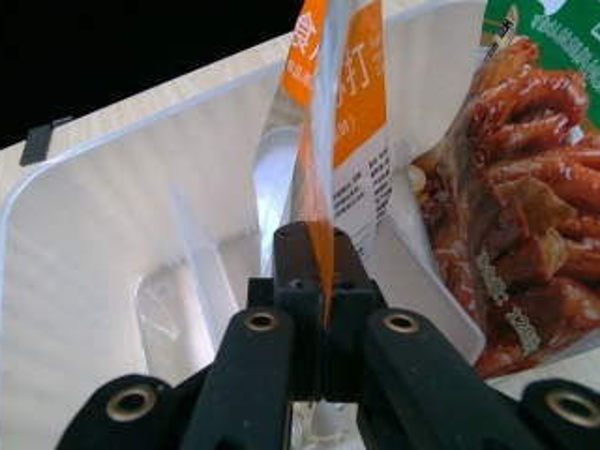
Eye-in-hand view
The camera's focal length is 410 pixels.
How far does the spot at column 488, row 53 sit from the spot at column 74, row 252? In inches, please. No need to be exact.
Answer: 8
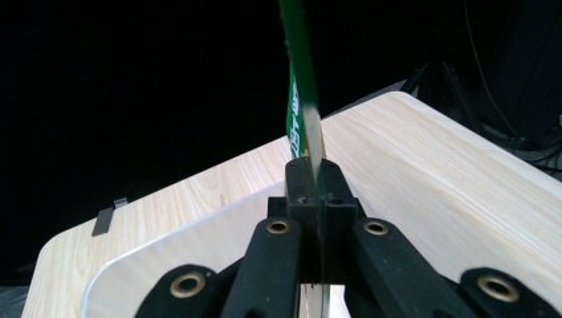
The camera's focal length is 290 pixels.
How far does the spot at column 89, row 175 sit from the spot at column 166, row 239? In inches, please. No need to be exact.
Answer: 31
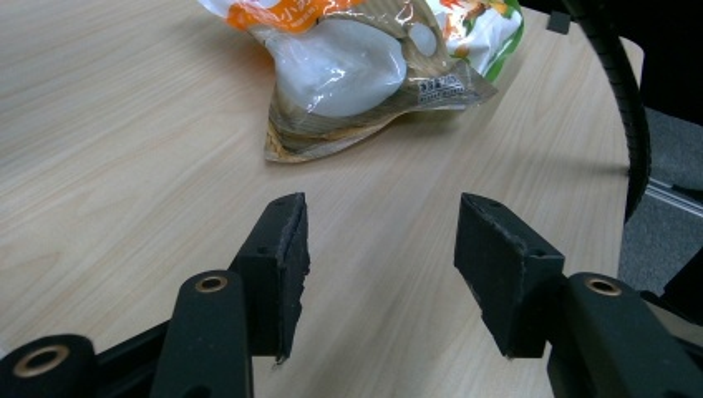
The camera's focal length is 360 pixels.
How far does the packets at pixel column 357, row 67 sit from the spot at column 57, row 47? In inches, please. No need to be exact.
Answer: 9
